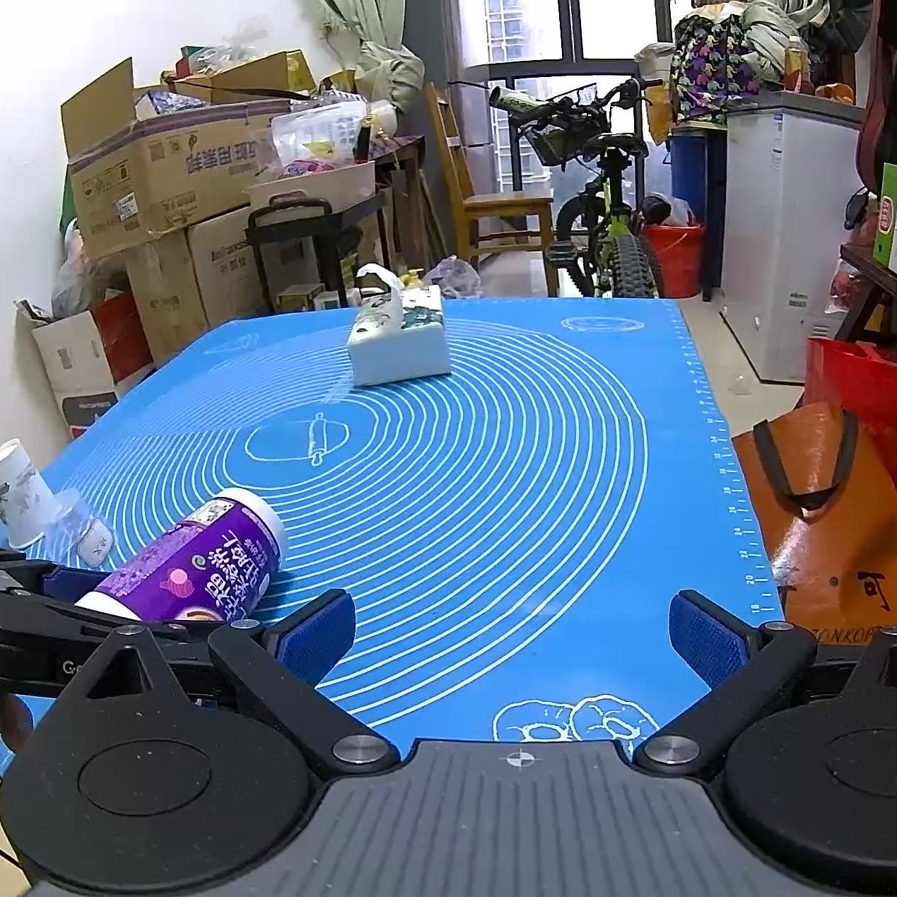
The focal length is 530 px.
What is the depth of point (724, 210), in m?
1.685
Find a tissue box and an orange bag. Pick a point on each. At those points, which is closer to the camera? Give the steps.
Tissue box: at (406, 343), depth ≈ 45.3 cm
Orange bag: at (837, 534), depth ≈ 54.2 cm
Comparison: 45.3 < 54.2
Closer to the camera: tissue box
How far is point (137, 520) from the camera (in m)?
0.331
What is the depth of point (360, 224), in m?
1.324
